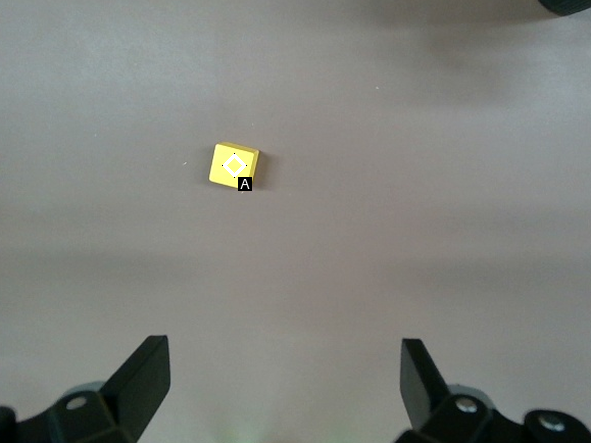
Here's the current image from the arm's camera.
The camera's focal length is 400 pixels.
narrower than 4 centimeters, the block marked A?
No.
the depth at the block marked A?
50.3 centimeters.
